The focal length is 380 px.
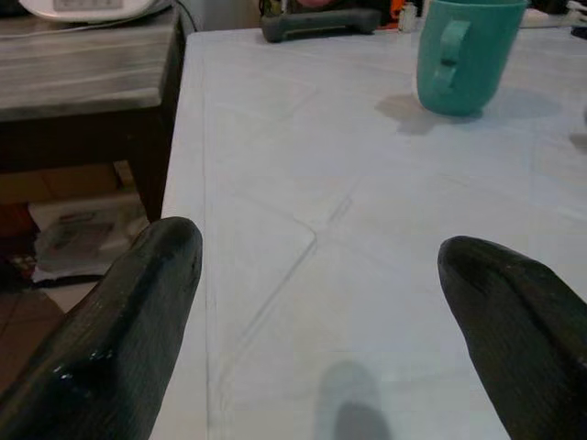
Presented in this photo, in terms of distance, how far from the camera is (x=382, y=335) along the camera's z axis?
0.17 metres

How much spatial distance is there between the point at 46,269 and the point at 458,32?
952 millimetres

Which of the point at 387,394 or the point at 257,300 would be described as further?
the point at 257,300

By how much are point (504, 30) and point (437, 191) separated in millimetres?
143

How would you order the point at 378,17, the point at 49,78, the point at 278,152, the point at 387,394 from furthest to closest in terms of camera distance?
the point at 378,17 > the point at 49,78 > the point at 278,152 > the point at 387,394

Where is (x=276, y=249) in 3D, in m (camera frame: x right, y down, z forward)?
(-0.012, 0.017, 0.214)

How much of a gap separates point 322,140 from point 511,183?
14.8 centimetres

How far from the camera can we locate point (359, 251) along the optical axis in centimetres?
21.1

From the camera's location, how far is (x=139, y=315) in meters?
0.06

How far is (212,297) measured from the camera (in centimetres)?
18.7

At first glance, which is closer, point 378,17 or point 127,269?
point 127,269

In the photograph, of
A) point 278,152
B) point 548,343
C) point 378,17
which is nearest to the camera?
point 548,343

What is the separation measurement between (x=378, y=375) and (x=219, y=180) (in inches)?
7.02

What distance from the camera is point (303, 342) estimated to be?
16.6 centimetres

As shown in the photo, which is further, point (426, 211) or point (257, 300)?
point (426, 211)

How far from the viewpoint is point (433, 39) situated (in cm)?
31.1

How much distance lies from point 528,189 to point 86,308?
0.909 feet

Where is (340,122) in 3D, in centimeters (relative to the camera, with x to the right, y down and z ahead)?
(4.1, -9.2, 35.1)

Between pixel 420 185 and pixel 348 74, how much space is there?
0.26 metres

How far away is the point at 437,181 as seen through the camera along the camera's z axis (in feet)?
0.88

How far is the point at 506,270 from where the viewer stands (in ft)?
0.25

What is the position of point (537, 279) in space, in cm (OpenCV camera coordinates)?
(4.7, 1.1, 7.2)

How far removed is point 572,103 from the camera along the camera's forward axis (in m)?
0.38
